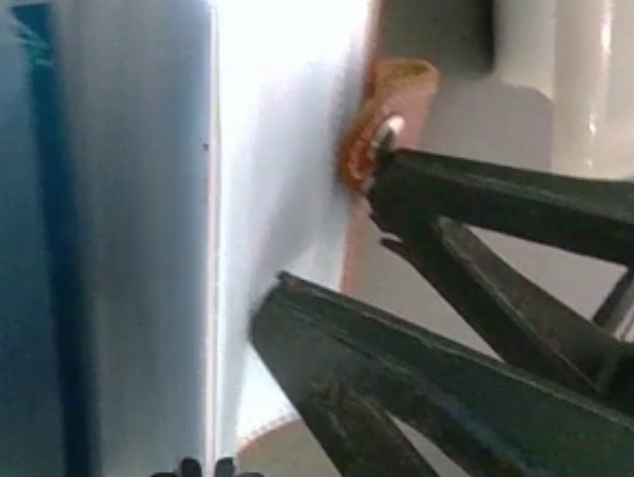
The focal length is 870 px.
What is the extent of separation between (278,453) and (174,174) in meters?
0.088

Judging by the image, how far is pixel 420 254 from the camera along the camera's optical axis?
0.175 meters

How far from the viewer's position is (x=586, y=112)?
213 mm

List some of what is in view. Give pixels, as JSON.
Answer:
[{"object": "clear sleeve", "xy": [136, 167]}]

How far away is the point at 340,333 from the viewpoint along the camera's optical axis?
0.131 metres

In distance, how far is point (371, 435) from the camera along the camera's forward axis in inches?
5.66

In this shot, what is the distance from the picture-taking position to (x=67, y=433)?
4.41 inches

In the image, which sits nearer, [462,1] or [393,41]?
[393,41]

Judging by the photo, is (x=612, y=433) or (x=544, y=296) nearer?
(x=612, y=433)

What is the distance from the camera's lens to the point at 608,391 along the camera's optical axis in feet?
0.574

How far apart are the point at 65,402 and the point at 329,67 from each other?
6.6 cm

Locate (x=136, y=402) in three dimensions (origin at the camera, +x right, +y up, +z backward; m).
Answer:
(-0.025, -0.023, -0.120)

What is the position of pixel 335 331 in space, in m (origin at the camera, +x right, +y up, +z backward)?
(0.002, -0.014, -0.131)

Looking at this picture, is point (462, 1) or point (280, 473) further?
point (462, 1)

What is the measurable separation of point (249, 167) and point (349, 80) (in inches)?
1.15

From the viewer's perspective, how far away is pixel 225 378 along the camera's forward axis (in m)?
0.136

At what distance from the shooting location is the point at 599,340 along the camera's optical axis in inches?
7.19

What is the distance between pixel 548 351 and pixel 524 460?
6.5cm
